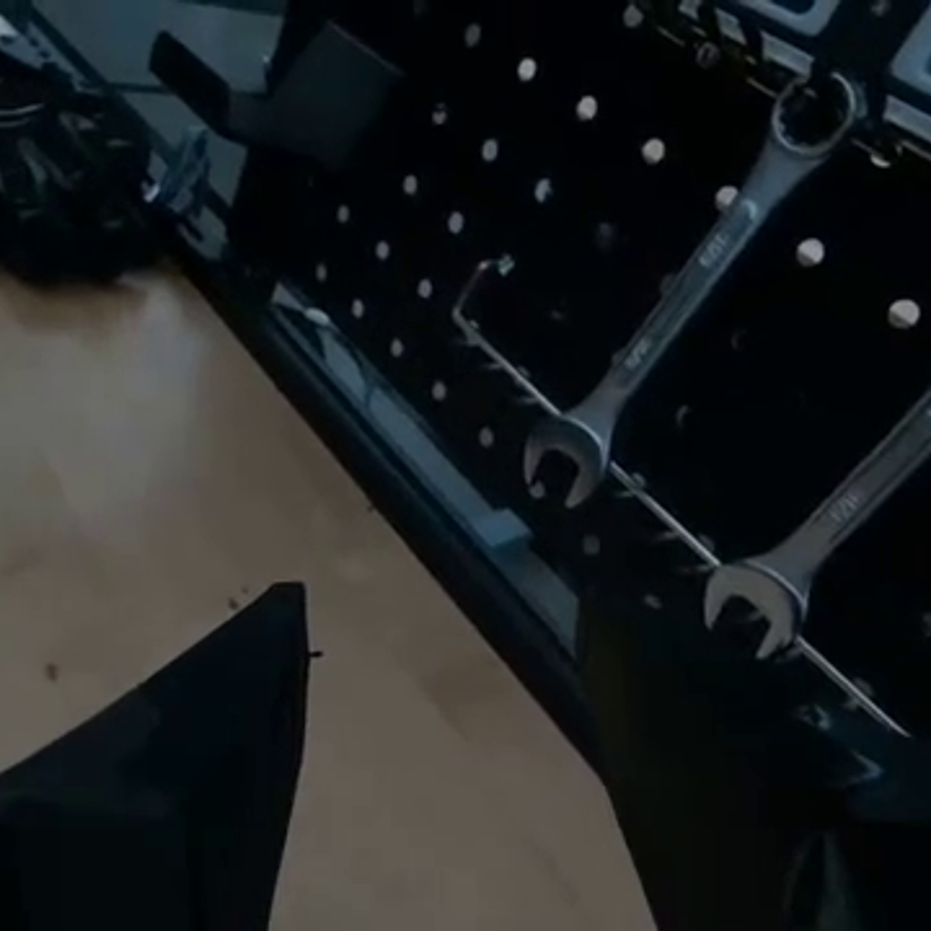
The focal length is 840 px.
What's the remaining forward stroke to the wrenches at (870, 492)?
112 millimetres
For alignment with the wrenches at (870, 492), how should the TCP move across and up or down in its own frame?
Right by 127 millimetres and down by 29 millimetres
